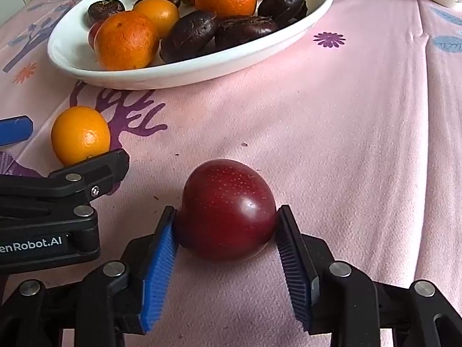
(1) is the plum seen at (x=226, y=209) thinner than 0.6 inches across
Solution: no
